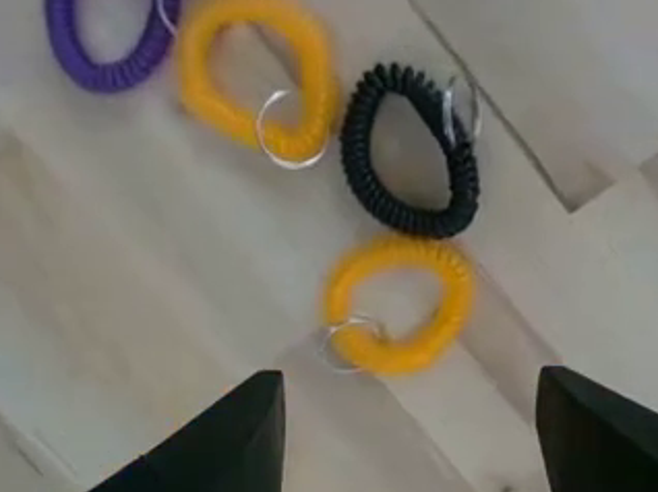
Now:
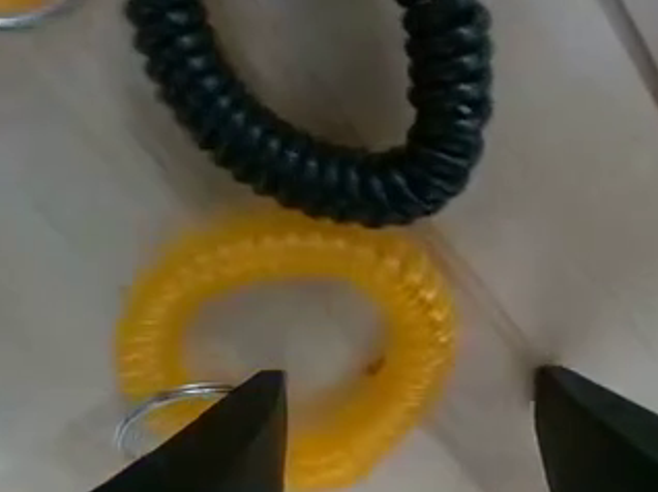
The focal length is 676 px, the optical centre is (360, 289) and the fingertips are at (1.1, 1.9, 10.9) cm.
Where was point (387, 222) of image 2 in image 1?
[442, 237]
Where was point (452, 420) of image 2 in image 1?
[472, 339]
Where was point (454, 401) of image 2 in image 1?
[473, 328]
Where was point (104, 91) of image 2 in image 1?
[327, 191]
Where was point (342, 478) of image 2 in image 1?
[420, 364]
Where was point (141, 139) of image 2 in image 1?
[341, 212]
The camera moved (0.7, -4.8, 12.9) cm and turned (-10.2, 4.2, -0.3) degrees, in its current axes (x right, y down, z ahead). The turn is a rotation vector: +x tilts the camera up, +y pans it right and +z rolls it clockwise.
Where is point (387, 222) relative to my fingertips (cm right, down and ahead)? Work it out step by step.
Match in image 1: (442, 237)
Lens distortion: small
With the camera's turn undone = (442, 237) rotated by (10.2, -4.2, 0.3) degrees = (394, 114)
Shift in y = 114 - 222 = -108 px
Pixels from centre = 114 - 289 = -175 px
Depth = (focal length * move down - pixels from centre * move ahead) / shift = (676 * (-4.8) - (-175) * 12.9) / (-108) = (-3244.8 - (-2257.5)) / (-108) = -987.3 / (-108) = 9.1 cm
Right of the camera = (x - centre x) * depth / focal length = (387 - 360) * 9.1 / 676 = 0.4 cm
Down from the camera = (y - centre y) * depth / focal length = (222 - 289) * 9.1 / 676 = -0.9 cm
Offset = (right, down, depth) - fingertips = (0.4, -0.9, 9.1) - (1.1, 1.9, 10.9) = (-0.7, -2.8, -1.8) cm
Between the fingers? no
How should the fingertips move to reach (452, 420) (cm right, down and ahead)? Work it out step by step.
Match in image 1: (472, 339)
Lens distortion: small
With the camera's turn undone = (472, 339) rotated by (10.2, -4.2, 0.3) degrees = (422, 219)
Shift in y = 219 - 420 = -201 px
Pixels from centre = 219 - 289 = -70 px
Depth = (focal length * move down - pixels from centre * move ahead) / shift = (676 * (-4.8) - (-70) * 12.9) / (-201) = (-3244.8 - (-903)) / (-201) = -2341.8 / (-201) = 11.7 cm
Right of the camera = (x - centre x) * depth / focal length = (452 - 360) * 11.7 / 676 = 1.6 cm
Down from the camera = (y - centre y) * depth / focal length = (420 - 289) * 11.7 / 676 = 2.3 cm
Offset = (right, down, depth) - fingertips = (1.6, 2.3, 11.7) - (1.1, 1.9, 10.9) = (0.5, 0.4, 0.8) cm
Between the fingers? maybe
